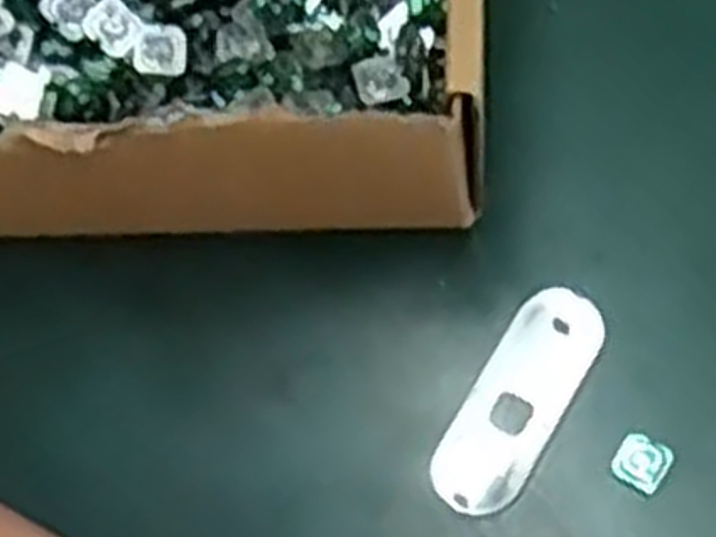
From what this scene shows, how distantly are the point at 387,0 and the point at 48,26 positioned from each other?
6.8cm

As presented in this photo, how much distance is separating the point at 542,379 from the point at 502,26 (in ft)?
0.263

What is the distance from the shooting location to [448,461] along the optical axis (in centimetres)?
25.9

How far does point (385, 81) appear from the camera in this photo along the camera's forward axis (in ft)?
0.838

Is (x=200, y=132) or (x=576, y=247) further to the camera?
(x=576, y=247)

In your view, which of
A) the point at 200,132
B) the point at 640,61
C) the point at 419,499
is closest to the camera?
the point at 200,132

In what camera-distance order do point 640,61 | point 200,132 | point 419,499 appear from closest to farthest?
point 200,132 < point 419,499 < point 640,61

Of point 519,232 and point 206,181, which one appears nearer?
point 206,181

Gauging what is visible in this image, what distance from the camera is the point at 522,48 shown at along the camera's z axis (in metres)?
0.292

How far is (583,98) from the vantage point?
0.950 ft

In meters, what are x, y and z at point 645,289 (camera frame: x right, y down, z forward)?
(0.059, 0.004, 0.270)

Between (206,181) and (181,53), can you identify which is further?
(181,53)

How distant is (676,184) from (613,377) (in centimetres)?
4.7

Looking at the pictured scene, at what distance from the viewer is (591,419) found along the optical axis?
26.0cm

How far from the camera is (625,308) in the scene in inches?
10.57

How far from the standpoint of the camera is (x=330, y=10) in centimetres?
26.8

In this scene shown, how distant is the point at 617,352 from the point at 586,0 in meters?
0.084

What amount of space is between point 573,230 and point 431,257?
0.099 feet

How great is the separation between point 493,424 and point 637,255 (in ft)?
0.156

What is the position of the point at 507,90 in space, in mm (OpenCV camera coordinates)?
(32, -38, 288)

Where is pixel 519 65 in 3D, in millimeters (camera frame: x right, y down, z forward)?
(35, -44, 291)

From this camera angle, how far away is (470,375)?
10.45 inches

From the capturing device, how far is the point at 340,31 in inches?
10.43
